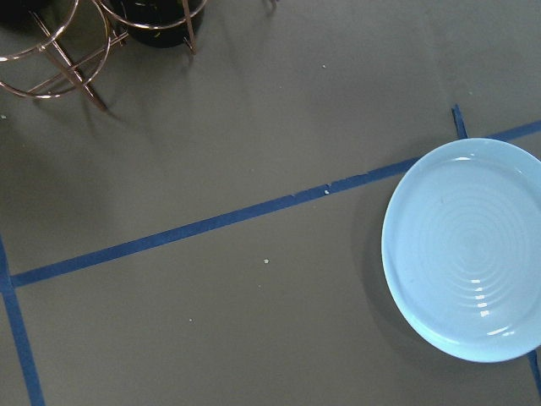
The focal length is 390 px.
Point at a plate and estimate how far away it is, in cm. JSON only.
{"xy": [461, 238], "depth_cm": 34.6}
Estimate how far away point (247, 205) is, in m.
0.327
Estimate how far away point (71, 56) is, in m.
0.317
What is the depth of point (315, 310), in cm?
32.8
